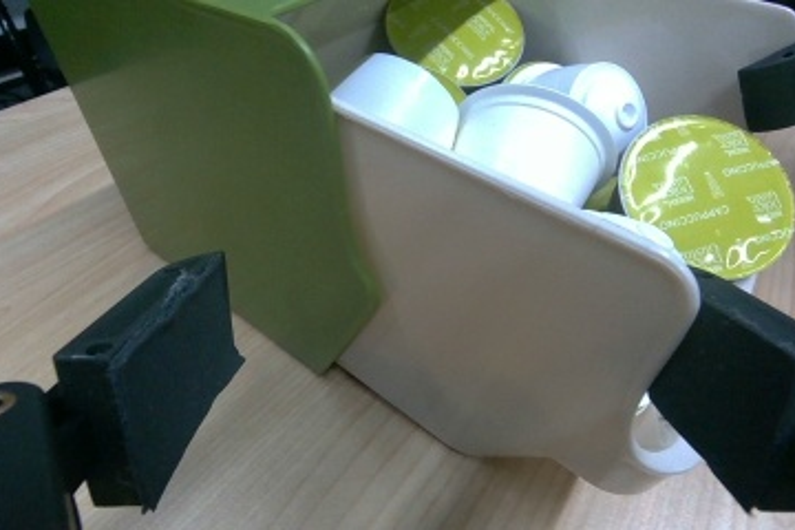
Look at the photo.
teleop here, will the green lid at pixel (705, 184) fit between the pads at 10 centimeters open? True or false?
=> true
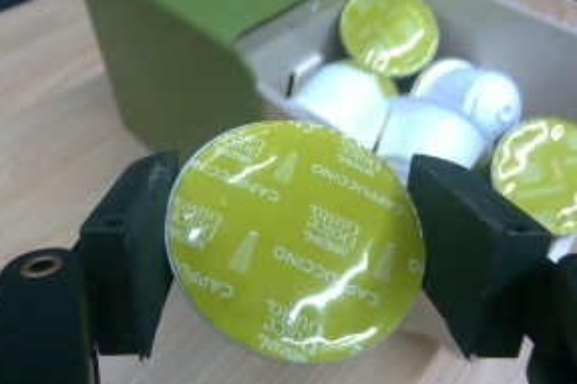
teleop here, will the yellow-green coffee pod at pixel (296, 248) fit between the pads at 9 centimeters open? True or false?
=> true
